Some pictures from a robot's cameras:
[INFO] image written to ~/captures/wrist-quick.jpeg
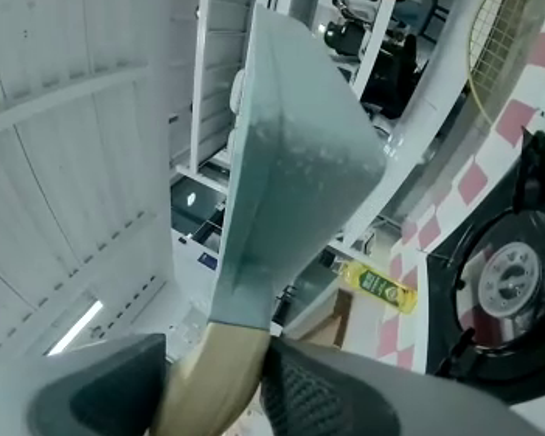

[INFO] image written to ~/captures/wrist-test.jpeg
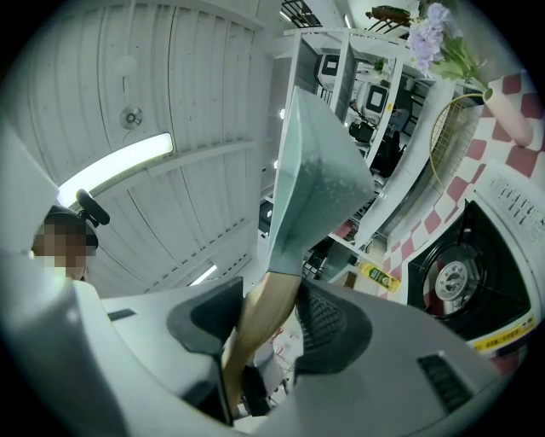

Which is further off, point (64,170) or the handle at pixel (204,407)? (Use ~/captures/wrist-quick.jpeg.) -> My answer is point (64,170).
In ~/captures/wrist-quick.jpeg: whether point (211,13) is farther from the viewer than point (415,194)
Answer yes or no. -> no
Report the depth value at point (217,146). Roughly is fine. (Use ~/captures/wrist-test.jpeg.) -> The depth is 5 feet.
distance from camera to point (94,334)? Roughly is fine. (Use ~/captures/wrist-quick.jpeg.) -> About 9 feet.
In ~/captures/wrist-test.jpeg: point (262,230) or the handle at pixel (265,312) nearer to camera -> The handle at pixel (265,312) is closer to the camera.
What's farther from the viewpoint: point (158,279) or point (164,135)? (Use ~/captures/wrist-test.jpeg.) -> Point (158,279) is farther.
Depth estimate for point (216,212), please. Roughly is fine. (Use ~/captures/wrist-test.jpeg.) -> I'd estimate 8 feet.
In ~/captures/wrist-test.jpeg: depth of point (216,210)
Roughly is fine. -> Maybe 8 feet.
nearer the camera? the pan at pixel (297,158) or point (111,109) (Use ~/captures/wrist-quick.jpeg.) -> The pan at pixel (297,158), by the look of it.
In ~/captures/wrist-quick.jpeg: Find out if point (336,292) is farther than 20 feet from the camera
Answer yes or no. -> no
